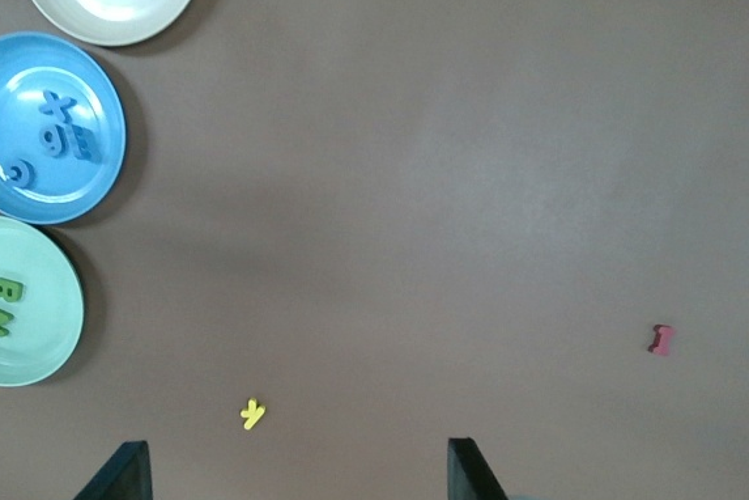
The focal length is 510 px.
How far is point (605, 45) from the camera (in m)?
0.504
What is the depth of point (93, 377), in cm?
60.2
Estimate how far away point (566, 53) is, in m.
0.508
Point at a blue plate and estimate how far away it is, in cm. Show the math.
Position in the image: (35, 115)
Endpoints: (35, 33), (35, 223)
Apparent span = 223 - 33 = 190 px
Actual span ≈ 19.9 cm
Depth = focal length × actual span / apparent span = 510 × 19.9 / 190 = 53.4 cm
